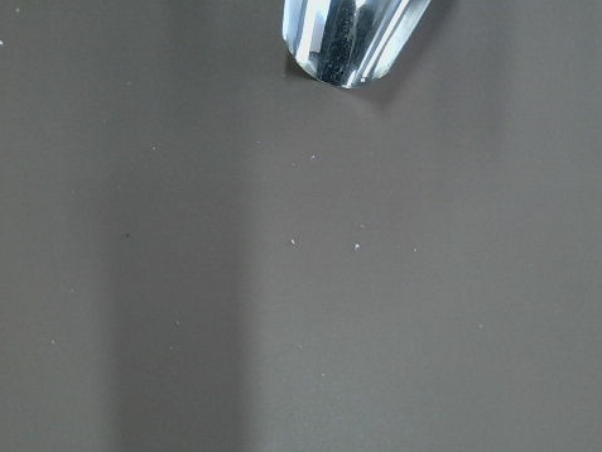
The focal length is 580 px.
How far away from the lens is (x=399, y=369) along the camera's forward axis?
37.1 centimetres

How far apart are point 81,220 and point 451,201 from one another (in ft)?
0.78

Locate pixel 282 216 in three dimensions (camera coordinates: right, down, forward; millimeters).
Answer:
(-12, -6, 372)

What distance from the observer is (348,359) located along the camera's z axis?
37.3 cm

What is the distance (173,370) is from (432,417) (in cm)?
17.0

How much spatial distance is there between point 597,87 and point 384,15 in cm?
14.0

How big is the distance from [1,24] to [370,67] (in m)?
0.24

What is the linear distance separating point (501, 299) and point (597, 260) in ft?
0.21

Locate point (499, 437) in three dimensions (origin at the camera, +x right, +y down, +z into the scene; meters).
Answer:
(0.127, 0.136, 0.368)

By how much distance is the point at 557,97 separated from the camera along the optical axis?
36.0 cm

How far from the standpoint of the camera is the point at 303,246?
372 millimetres

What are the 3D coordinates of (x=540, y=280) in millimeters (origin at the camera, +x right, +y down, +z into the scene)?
(151, 35, 364)

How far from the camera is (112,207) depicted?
1.241 ft

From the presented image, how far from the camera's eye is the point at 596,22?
0.36m

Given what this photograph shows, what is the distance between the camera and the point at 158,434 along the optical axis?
38.1cm

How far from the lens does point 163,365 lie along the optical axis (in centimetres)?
38.0

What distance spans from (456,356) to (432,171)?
119 mm

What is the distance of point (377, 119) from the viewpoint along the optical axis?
1.203 ft
